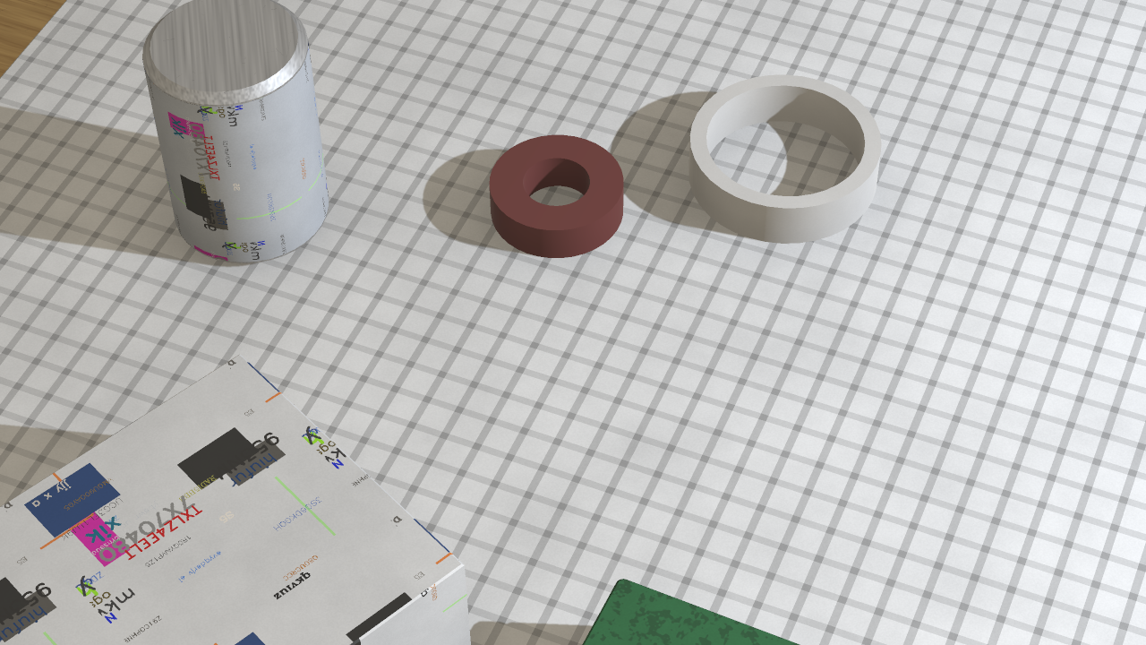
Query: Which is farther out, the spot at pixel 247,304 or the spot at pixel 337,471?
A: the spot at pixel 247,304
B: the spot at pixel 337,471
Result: A
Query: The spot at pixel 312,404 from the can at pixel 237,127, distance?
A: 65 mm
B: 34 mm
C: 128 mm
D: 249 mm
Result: C
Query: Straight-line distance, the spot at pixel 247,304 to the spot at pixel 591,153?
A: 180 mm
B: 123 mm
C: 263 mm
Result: A
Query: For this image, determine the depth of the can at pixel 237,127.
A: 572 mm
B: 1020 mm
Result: B
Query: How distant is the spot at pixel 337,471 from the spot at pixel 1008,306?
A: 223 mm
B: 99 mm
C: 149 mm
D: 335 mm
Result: D
